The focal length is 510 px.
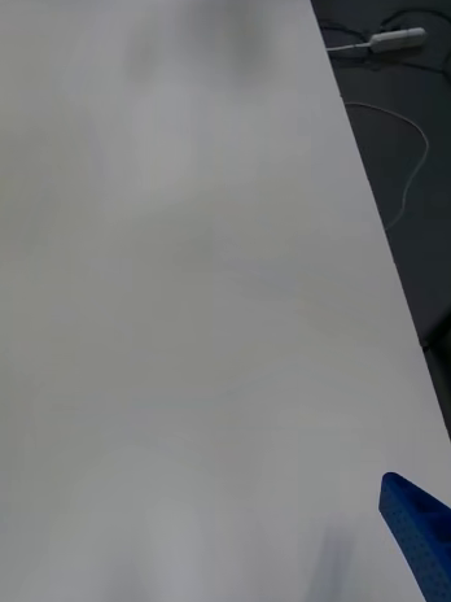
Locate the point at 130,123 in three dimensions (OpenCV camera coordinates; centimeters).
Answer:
(-10.6, -19.4, 57.4)

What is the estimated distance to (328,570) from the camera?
0.317m

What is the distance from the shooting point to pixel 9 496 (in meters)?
0.336

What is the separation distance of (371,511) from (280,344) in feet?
0.466

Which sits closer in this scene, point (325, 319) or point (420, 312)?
point (325, 319)

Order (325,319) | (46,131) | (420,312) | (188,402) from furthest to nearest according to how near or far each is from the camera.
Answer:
(420,312)
(46,131)
(325,319)
(188,402)

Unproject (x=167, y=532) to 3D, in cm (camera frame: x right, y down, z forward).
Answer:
(-3.8, 15.5, 32.7)

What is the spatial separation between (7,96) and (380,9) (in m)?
2.155

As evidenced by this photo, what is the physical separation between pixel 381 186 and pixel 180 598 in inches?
62.03

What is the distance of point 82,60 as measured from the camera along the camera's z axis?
645 millimetres

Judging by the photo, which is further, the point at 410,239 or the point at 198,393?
the point at 410,239

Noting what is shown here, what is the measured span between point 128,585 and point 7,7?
75.7 cm

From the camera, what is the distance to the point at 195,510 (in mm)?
336

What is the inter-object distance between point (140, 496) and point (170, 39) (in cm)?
57.2

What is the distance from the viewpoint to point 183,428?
37.0 centimetres

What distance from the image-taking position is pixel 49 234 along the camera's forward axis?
47.8 centimetres

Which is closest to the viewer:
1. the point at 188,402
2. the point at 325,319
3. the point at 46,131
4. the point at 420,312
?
the point at 188,402

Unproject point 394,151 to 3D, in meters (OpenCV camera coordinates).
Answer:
(0.561, -0.493, 1.784)

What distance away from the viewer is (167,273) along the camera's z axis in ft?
1.490

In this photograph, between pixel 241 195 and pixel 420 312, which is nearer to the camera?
pixel 241 195

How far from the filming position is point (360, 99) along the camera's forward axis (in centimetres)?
194.7

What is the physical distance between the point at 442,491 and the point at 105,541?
0.234m

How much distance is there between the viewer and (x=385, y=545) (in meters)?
0.328
